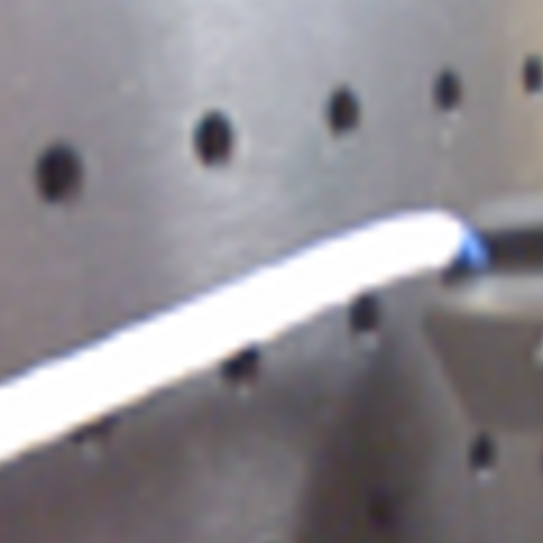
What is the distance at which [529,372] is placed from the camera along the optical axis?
0.400ft

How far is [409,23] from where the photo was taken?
16.3 cm

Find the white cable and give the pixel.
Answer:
(87, 418)

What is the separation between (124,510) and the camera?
0.13 metres

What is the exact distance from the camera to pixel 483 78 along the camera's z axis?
0.17 m

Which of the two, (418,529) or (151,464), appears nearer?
(151,464)

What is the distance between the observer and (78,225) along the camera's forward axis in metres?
0.13

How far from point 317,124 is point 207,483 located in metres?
0.04

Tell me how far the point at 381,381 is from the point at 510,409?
3.2cm

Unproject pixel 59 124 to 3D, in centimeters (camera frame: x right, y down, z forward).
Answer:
(-2.8, -1.5, 12.4)

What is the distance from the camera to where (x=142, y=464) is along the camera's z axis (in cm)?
13.2

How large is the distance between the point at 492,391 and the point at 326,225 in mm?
34

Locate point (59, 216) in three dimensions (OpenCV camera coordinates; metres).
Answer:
(-0.028, -0.005, 0.124)

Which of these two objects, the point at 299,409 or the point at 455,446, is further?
the point at 455,446

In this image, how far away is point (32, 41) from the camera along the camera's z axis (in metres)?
0.12

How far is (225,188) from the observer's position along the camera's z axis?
0.14 metres

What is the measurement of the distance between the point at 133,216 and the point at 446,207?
6.2 cm

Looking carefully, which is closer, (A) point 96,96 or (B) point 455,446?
(A) point 96,96
